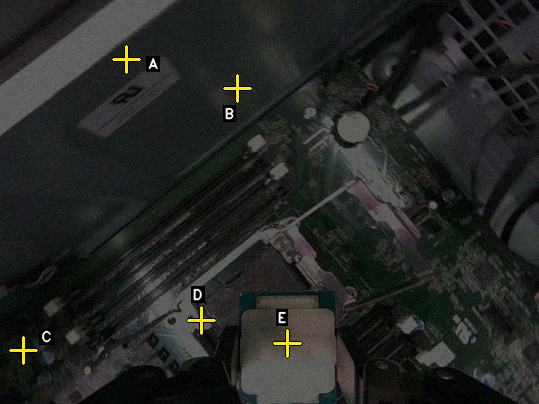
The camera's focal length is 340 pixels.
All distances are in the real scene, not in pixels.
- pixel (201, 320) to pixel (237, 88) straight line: 13.6 cm.
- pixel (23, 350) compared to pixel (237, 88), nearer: Pixel (237, 88).
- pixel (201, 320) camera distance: 20.1 cm.
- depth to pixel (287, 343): 15.0 cm.
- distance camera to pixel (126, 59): 8.0 cm.
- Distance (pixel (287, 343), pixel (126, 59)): 12.7 cm.
